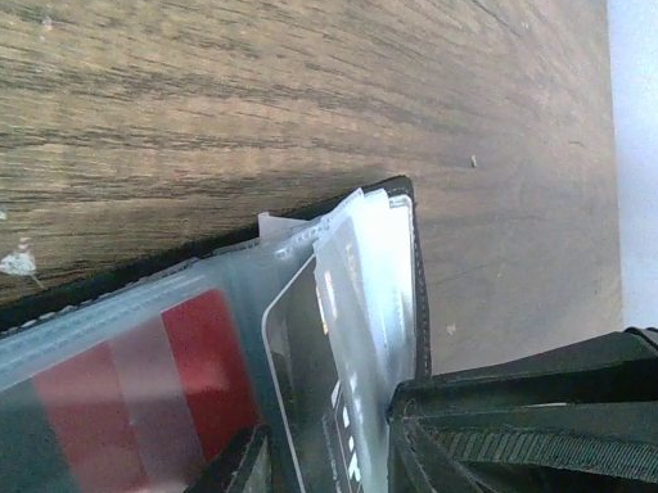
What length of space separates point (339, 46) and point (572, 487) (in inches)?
5.47

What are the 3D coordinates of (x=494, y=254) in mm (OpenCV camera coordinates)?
(79, 4, 242)

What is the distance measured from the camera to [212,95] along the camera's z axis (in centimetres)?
10.9

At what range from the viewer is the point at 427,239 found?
0.186 metres

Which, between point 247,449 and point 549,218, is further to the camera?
point 549,218

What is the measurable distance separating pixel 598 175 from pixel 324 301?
17.91 inches

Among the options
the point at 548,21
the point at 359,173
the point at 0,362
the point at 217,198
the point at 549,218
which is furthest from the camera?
the point at 548,21

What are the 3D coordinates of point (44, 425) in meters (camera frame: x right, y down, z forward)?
(-0.040, 0.025, 0.068)

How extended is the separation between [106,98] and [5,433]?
0.057 meters

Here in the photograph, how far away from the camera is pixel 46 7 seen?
0.082 meters

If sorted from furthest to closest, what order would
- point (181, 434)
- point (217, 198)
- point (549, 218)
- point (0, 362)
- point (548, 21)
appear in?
point (548, 21) → point (549, 218) → point (217, 198) → point (181, 434) → point (0, 362)

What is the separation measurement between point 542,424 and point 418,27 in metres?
0.144

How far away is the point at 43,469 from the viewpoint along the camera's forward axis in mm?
67

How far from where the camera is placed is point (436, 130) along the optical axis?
0.648 ft

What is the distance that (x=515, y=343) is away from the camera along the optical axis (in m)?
0.263

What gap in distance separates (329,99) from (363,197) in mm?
31

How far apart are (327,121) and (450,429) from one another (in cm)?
8.7

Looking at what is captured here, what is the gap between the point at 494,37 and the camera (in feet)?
0.847

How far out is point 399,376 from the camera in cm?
14.4

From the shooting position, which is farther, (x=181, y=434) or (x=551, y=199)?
(x=551, y=199)

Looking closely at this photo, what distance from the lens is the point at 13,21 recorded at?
0.078 metres

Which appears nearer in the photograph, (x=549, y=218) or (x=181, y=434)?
(x=181, y=434)

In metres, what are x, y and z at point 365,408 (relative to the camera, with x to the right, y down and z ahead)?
(0.009, 0.041, 0.126)
